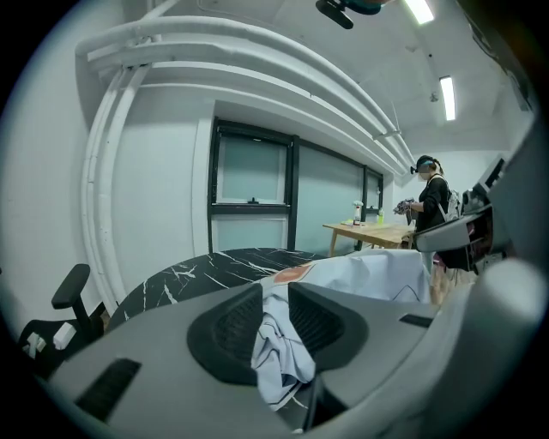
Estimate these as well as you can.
Query: What's the camera-distance offset of the surface at column 363, row 220 beyond the surface at column 256, row 151? [m]
Result: 0.87 m
Query: What's the camera-distance offset of the surface at column 364, row 168 beyond the surface at column 296, row 138? [m]
Result: 0.70 m
Query: What's the camera-distance offset of the surface at column 253, row 176 beyond the surface at column 315, row 264? [m]
Result: 1.08 m
Query: how far away is the surface at column 244, row 126 from the camera in this shot
[m]
Result: 1.13 m
Query: How far do you reckon the surface at column 256, row 151 is from the surface at column 296, row 138? [m]
Result: 0.50 m
